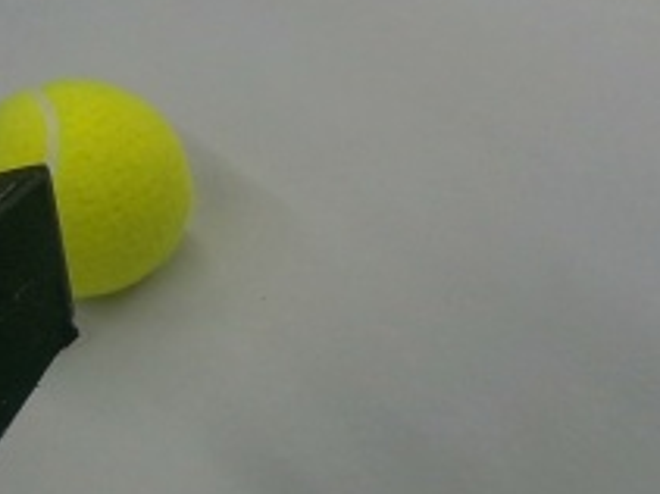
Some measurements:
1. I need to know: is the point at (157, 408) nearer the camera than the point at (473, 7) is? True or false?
True
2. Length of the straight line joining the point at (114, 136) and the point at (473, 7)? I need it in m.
0.219
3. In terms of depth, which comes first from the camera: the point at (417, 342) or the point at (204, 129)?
point at (417, 342)
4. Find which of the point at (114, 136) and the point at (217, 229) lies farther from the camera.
point at (217, 229)
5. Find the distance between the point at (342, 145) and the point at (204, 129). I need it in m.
0.057
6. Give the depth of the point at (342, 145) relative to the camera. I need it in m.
0.274
